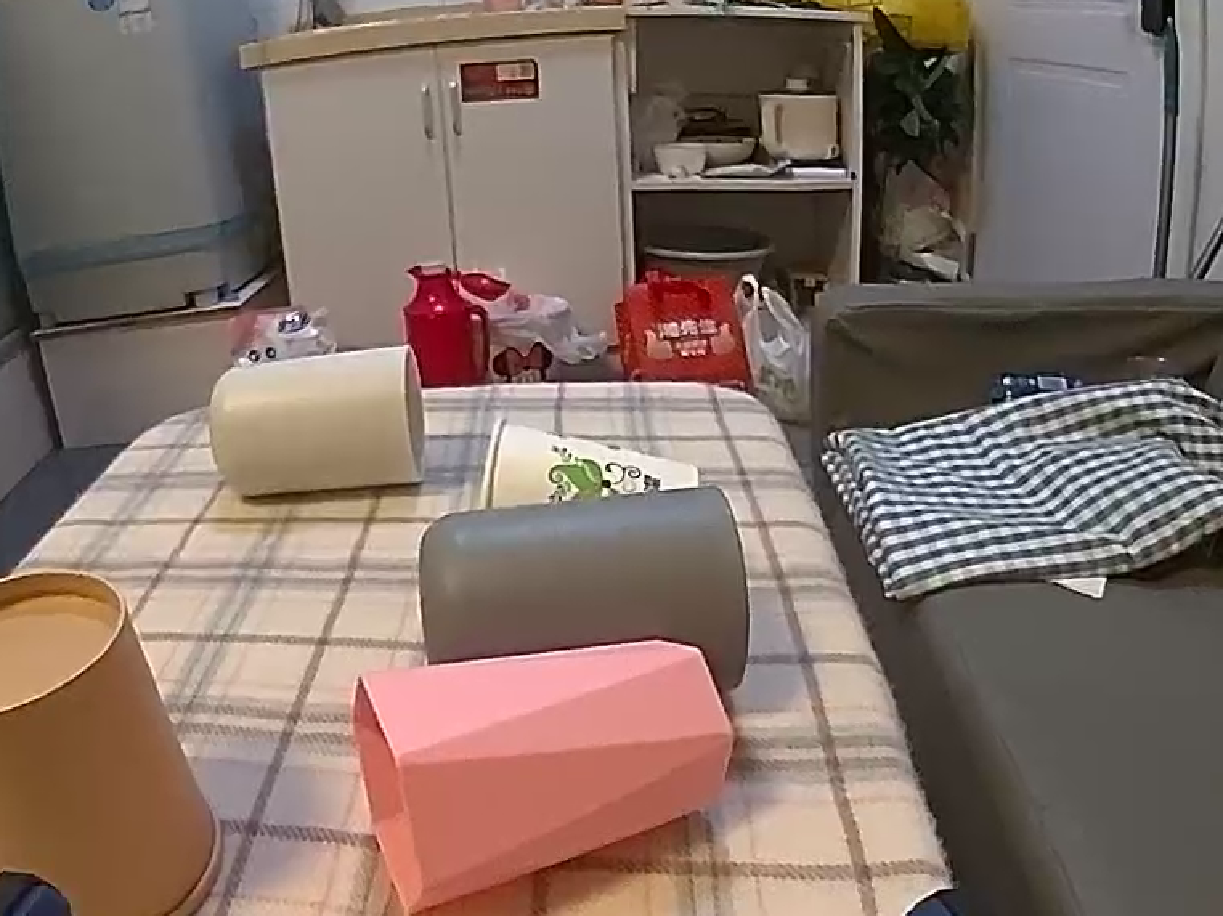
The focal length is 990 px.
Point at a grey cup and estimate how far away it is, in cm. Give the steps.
Pixel: (589, 576)
Endpoints: (418, 590), (748, 590)
Apparent size = 748 - 418 = 330 px
Physical size ~ 10.3 cm
Distance from the camera = focal length * physical size / apparent size = 990 * 10.3 / 330 = 30.9 cm
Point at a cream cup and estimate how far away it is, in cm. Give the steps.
Pixel: (320, 443)
Endpoints: (310, 354), (322, 493)
Apparent size = sqrt((322 - 310)**2 + (493 - 354)**2) = 140 px
Physical size ~ 7.0 cm
Distance from the camera = focal length * physical size / apparent size = 990 * 7.0 / 140 = 49.5 cm
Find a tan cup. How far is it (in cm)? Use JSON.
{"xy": [52, 761], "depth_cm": 22.7}
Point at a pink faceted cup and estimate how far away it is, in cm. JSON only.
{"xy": [549, 769], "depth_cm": 24.7}
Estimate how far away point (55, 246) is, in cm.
180.9
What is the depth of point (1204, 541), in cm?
73.3
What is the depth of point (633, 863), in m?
0.276
